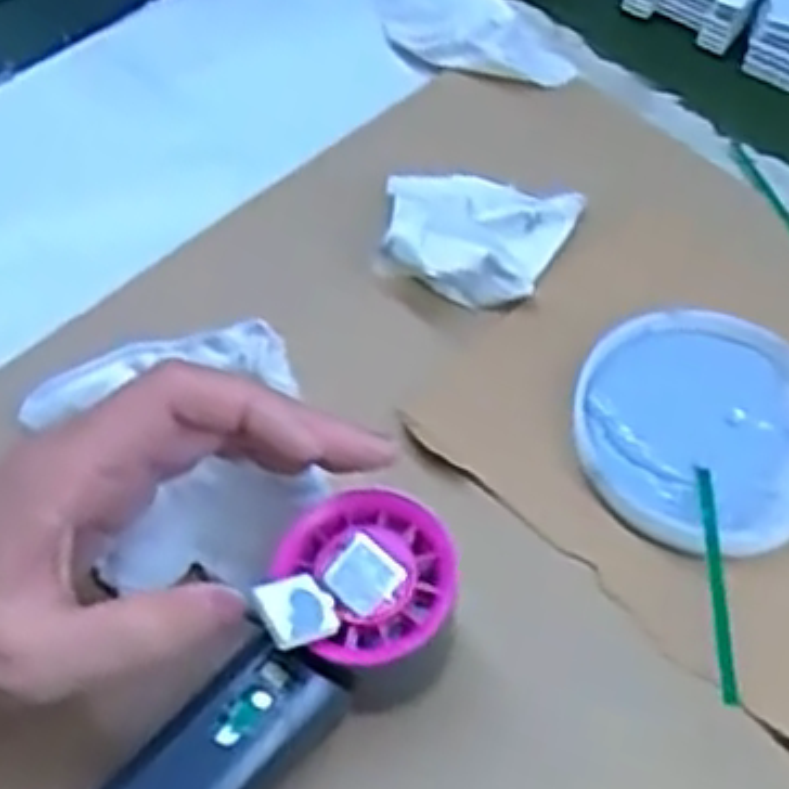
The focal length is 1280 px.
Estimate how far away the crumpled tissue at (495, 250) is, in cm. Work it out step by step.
Endpoints: (387, 184), (581, 217)
Real span ≈ 8.4 cm
Span in the image = √((581 − 387)² + (217 − 184)²) = 197 px
Distance from the camera = focal length × real span / span in the image = 1280 × 8.4 / 197 = 54.6 cm
